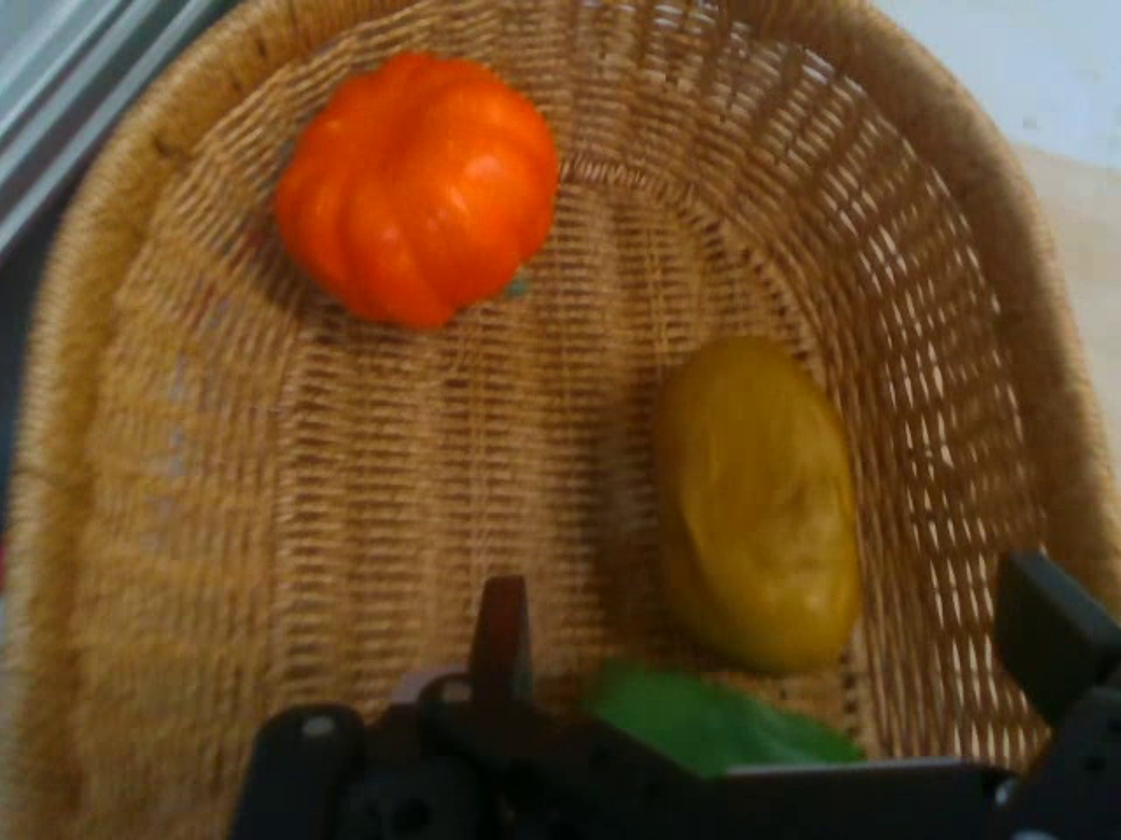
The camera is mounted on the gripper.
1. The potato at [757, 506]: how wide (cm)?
The potato at [757, 506]: about 5.0 centimetres.
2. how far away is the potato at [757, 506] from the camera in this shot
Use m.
Somewhere near 0.268 metres.
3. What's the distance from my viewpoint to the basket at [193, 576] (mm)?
Its depth is about 294 millimetres.
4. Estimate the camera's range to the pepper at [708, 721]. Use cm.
Close to 24.5 centimetres.
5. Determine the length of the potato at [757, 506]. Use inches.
Somewhere around 3.5 inches.
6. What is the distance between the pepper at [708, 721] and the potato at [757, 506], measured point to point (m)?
It's about 0.055 metres.
